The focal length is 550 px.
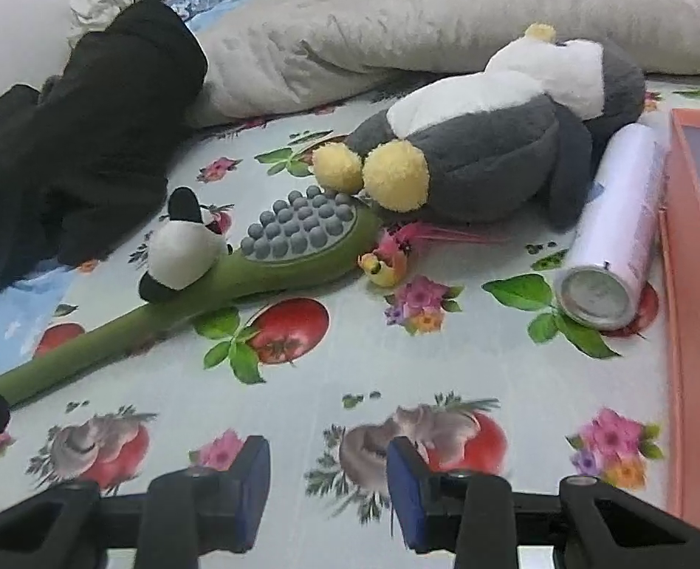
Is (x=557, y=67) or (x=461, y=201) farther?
(x=557, y=67)

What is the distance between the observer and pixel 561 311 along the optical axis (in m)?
0.375

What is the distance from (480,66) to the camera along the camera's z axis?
2.061ft

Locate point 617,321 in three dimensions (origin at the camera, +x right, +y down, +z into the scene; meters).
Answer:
(0.181, 0.022, 0.337)

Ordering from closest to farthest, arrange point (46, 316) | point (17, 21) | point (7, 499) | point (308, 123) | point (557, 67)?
point (7, 499) → point (557, 67) → point (46, 316) → point (308, 123) → point (17, 21)

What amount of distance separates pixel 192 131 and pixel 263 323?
0.455m

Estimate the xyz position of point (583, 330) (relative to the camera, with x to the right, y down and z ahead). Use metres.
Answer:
(0.164, 0.031, 0.358)

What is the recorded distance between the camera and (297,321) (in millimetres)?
436

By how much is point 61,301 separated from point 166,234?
0.218m

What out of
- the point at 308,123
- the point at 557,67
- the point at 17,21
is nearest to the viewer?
the point at 557,67

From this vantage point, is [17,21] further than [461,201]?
Yes

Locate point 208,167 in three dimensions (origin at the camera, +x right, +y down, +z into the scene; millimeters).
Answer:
(-180, -152, 677)

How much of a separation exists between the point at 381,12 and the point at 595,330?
0.514 m

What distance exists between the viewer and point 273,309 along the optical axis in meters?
0.454

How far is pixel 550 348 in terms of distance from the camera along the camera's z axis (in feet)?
1.165

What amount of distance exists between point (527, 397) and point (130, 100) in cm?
56.0

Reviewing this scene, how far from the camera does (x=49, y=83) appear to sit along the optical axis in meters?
0.875

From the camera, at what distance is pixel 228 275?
17.84 inches

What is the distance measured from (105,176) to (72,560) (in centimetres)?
61.1

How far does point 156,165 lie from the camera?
2.176 feet

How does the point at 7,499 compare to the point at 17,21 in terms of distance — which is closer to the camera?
the point at 7,499

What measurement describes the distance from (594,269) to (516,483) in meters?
0.142

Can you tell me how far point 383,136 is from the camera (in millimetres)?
446
